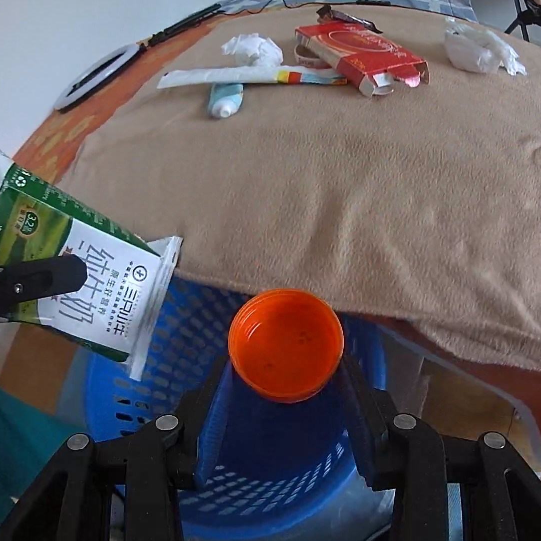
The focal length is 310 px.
Question: Would someone who claims the torn red carton at 371,60 lies left of the image centre be mistaken?
Answer: yes

Question: Drag the torn red carton at 371,60 horizontally toward the nearest side edge of the frame. Which of its sides is at the back, left or right?
Answer: left

Question: If this photo were flipped left to right, which half would the green-and-white printed foil packet at 126,300 appear in, right or left?
Answer: right

